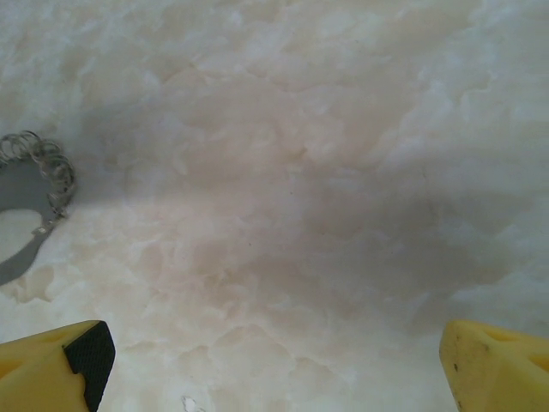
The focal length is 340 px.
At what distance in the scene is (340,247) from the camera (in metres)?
0.180

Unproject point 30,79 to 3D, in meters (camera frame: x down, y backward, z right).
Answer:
(-0.137, -0.350, -0.256)

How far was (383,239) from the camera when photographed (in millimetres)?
174

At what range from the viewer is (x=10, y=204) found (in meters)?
0.295

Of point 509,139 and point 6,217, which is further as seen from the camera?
point 6,217

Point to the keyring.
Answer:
(51,172)

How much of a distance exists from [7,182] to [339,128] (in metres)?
0.304

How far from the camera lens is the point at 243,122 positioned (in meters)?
0.231

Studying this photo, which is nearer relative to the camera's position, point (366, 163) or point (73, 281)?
point (366, 163)

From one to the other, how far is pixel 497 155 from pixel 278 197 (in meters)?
0.117

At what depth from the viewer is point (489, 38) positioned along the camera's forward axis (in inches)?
7.39

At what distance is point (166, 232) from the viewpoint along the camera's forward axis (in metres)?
0.224

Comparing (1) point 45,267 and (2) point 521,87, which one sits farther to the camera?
(1) point 45,267

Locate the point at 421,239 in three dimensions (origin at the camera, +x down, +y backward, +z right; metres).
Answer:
(0.015, -0.167, 0.073)

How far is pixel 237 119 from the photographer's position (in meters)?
0.233

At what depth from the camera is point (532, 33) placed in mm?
180

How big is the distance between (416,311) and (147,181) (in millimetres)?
194

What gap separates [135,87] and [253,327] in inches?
8.76
